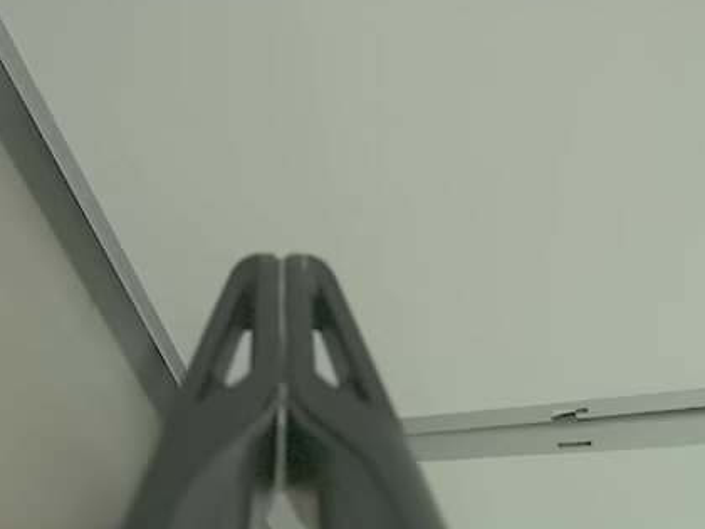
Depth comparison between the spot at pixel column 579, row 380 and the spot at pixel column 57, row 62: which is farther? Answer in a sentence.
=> The spot at pixel column 579, row 380 is farther.
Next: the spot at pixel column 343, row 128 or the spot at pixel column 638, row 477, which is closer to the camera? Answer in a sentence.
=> The spot at pixel column 343, row 128 is the nearer one.
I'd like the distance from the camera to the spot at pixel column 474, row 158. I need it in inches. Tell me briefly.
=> Approximately 29.5 inches.
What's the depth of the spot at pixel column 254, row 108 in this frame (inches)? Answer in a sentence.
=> It's about 29.4 inches away.
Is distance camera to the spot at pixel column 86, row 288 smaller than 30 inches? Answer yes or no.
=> No
